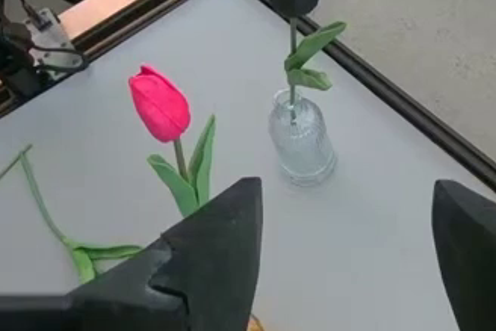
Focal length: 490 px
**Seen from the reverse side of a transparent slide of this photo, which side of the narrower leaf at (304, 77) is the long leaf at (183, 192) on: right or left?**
right

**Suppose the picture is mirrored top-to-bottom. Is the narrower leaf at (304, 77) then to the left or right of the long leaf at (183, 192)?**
right

